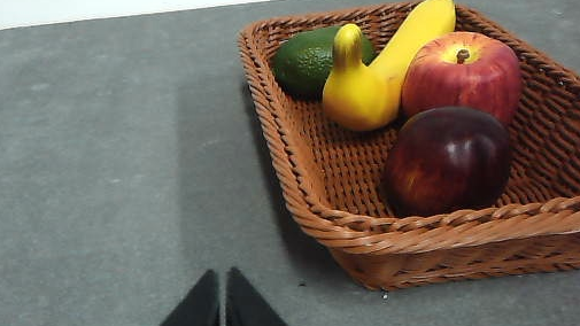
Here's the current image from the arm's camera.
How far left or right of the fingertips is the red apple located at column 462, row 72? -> Probably 142 mm right.
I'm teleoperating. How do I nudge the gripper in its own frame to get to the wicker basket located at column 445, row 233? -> Go 90 mm right, 32 mm down and 85 mm forward.
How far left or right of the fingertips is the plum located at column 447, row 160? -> Probably 110 mm right.
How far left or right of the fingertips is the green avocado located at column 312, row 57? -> Probably 69 mm right.
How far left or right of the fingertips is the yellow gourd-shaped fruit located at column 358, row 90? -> Probably 83 mm right.
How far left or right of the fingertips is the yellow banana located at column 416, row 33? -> Probably 144 mm right.
